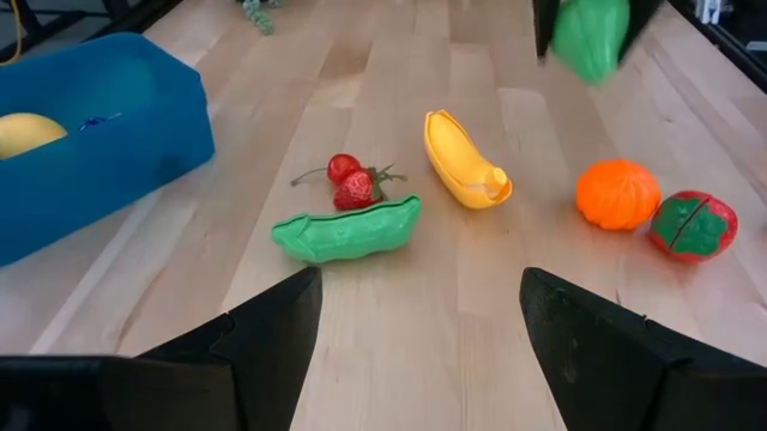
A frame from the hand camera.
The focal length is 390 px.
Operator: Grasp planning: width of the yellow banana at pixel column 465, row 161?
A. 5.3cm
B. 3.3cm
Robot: B. 3.3cm
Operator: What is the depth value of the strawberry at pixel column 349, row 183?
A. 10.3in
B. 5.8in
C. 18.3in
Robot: A. 10.3in
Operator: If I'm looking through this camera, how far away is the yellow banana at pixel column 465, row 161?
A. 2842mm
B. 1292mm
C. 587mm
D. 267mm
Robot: D. 267mm
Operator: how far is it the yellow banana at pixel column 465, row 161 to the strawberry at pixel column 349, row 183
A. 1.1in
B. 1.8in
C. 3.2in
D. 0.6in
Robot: C. 3.2in
